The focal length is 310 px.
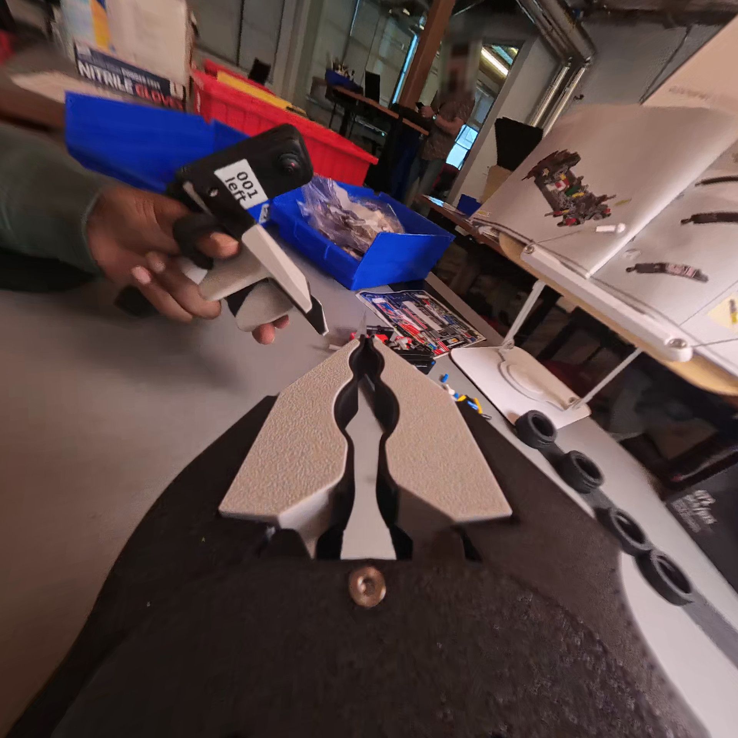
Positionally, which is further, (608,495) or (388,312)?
(388,312)

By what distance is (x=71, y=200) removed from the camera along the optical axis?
209 millimetres

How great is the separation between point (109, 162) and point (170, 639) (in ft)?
1.755

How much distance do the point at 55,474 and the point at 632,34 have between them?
6014 mm

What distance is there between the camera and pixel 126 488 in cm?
17.9

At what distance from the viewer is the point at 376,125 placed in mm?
3589

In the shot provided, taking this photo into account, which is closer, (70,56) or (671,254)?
(671,254)

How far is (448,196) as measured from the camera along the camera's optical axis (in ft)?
16.154

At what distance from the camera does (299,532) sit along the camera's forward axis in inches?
2.61

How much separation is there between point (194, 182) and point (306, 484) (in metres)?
0.230

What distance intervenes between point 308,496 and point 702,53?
25.58 inches

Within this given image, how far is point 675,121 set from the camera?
1.122ft

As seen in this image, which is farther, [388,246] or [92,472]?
[388,246]

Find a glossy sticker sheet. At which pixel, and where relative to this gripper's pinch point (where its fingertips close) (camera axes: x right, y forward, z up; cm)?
(419, 323), offset (8.2, 35.2, 5.9)

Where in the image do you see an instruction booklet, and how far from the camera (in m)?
[579, 167], 0.400 m

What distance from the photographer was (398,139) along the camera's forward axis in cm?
311.6

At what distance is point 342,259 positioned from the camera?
0.460 metres

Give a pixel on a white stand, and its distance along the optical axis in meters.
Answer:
(515,379), 0.462 meters

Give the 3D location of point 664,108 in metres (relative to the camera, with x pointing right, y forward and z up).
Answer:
(0.337, 0.352, 0.296)

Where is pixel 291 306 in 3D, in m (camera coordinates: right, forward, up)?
(-0.059, 0.235, 0.048)
